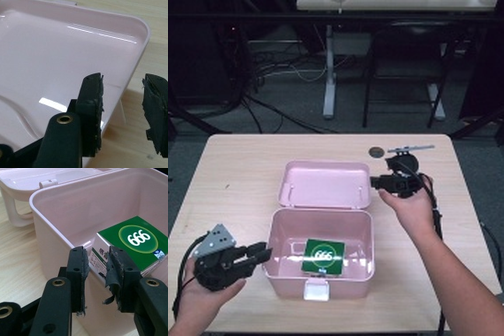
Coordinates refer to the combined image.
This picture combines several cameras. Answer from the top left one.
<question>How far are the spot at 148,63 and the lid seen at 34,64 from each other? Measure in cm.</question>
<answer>15.5 centimetres.</answer>
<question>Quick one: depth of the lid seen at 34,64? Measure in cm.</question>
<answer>21.5 centimetres.</answer>
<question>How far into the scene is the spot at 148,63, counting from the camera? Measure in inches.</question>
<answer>10.4 inches.</answer>
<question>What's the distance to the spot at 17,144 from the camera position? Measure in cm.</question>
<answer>16.7 centimetres.</answer>
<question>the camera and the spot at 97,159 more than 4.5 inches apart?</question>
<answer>Yes.</answer>
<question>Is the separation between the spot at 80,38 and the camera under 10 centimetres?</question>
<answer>No.</answer>
